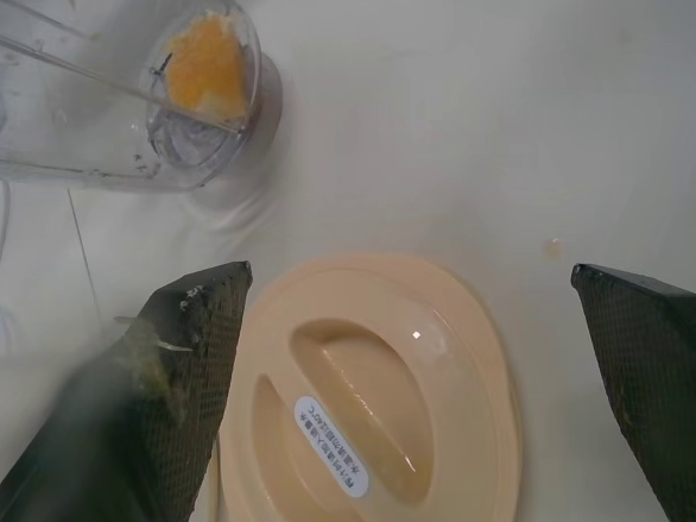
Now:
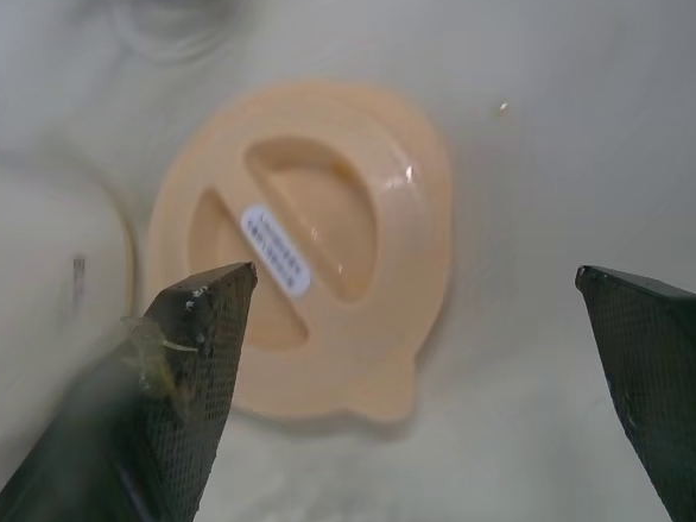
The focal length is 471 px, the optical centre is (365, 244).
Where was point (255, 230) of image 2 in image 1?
[309, 424]
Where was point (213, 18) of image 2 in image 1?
[255, 185]
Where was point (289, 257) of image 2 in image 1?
[344, 454]
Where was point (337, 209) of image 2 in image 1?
[389, 392]
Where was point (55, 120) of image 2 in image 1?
[142, 294]
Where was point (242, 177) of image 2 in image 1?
[291, 364]
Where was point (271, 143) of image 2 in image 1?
[313, 325]
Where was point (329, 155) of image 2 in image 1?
[371, 334]
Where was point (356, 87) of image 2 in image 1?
[387, 259]
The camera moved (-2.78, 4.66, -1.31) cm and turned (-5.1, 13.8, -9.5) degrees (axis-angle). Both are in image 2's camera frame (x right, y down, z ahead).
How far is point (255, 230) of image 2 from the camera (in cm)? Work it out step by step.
In image 1: (309, 424)
Lens distortion: small
Corrected for the turn = (309, 424) rotated by (5.1, -13.8, 9.5) degrees = (165, 366)
Disparity in y = 366 - 230 = 136 px
Pixels from centre = 366 - 244 = 122 px
Depth = (focal length * move down - pixels from centre * move ahead) / disparity = (471 * 4.66 - 122 * (-1.31)) / 136 = (2194.86 - (-159.82)) / 136 = 2354.68 / 136 = 17.3 cm
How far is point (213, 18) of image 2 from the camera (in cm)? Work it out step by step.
In image 1: (255, 185)
Lens distortion: small
Corrected for the turn = (255, 185) rotated by (5.1, -13.8, 9.5) degrees = (140, 105)
Disparity in y = 105 - 18 = 87 px
Pixels from centre = 105 - 244 = -139 px
Depth = (focal length * move down - pixels from centre * move ahead) / disparity = (471 * 4.66 - (-139) * (-1.31)) / 87 = (2194.86 - 182.09) / 87 = 2012.77 / 87 = 23.1 cm
